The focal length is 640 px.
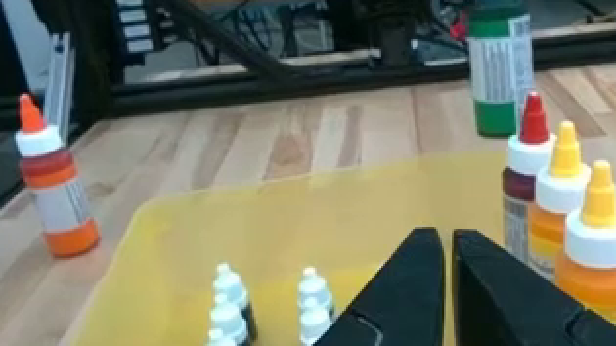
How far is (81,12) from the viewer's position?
29.47 inches

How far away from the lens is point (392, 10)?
0.72 m

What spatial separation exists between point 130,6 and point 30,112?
1.470ft

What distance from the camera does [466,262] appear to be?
8.9 centimetres

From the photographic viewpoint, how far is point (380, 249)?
41.6 cm

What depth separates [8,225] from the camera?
0.57 meters

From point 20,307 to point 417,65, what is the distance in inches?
19.19

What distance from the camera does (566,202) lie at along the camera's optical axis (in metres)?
0.26

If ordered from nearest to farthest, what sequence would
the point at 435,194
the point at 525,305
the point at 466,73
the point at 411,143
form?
the point at 525,305
the point at 435,194
the point at 411,143
the point at 466,73

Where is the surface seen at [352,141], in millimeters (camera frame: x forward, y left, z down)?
(612, -45, -30)

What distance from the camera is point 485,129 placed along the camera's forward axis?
356 mm

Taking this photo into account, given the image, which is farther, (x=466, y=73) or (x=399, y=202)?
(x=466, y=73)

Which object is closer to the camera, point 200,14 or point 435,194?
point 435,194

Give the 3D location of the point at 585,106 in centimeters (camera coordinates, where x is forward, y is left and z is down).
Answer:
(60.1, -27.6, -6.6)

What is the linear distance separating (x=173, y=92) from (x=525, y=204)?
59.0 cm

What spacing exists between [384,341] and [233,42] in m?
0.73

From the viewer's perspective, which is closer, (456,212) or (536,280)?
(536,280)

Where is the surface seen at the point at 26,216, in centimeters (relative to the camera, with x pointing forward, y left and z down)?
(57.7, 23.6, 3.6)

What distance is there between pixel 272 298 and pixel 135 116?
461mm

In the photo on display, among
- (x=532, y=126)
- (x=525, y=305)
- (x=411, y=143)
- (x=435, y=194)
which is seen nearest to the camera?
(x=525, y=305)

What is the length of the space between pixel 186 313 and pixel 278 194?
0.09 meters

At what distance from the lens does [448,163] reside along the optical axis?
1.281ft

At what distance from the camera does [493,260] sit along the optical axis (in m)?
0.09
